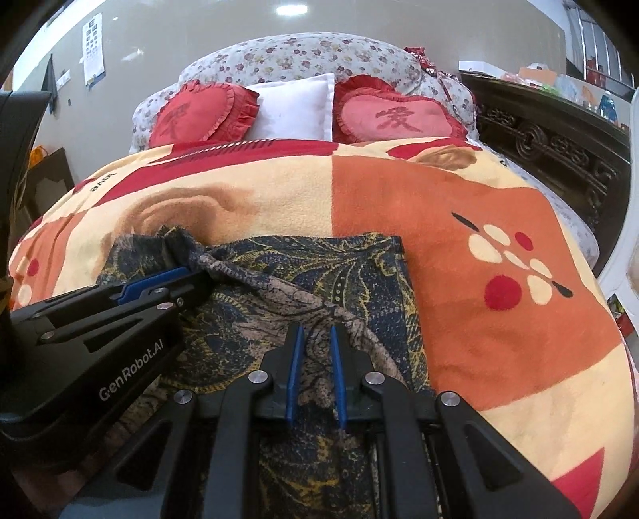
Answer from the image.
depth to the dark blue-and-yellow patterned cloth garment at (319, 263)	0.142 m.
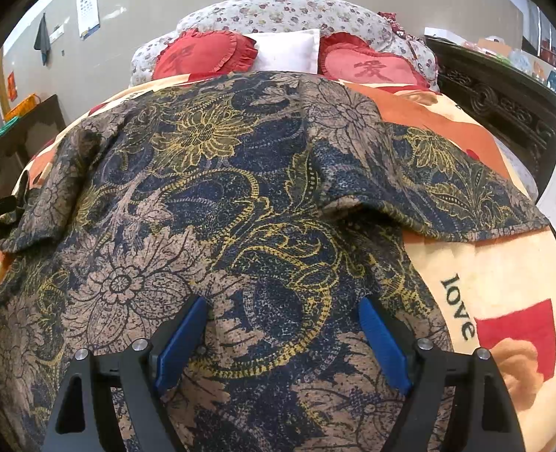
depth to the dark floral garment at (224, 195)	0.156 m.
